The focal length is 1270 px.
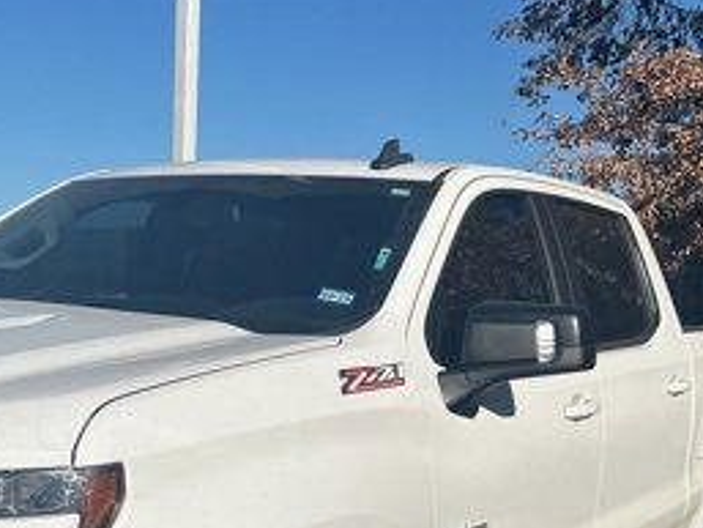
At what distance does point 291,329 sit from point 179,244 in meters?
0.77

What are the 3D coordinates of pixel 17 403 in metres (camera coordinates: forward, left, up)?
(2.08, 0.55, -0.23)

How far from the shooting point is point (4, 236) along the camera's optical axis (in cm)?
395

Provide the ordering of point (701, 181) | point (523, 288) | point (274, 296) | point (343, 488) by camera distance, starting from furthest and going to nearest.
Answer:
point (701, 181) > point (523, 288) > point (274, 296) > point (343, 488)

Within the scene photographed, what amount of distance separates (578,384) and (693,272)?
389cm

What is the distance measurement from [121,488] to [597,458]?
84.5 inches

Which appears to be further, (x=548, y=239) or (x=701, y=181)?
(x=701, y=181)

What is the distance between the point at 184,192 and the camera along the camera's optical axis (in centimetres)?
383

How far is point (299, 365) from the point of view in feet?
8.57

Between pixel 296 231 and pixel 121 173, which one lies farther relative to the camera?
pixel 121 173

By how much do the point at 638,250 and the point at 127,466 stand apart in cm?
316

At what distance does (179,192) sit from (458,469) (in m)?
1.32

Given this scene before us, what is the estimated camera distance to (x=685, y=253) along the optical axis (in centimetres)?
722

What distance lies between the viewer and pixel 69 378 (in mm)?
2276

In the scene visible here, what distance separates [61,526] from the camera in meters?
1.99

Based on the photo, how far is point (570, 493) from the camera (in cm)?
368

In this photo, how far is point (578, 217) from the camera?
14.5 feet

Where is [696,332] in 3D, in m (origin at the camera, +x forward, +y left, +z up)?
(5.21, -1.39, -0.28)

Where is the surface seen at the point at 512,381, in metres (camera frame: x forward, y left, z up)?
(3.37, -0.42, -0.31)

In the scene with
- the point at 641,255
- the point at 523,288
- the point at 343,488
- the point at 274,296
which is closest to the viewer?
the point at 343,488

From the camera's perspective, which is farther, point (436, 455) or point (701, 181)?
point (701, 181)

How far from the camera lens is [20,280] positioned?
359 centimetres

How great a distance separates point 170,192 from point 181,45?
3.89 meters
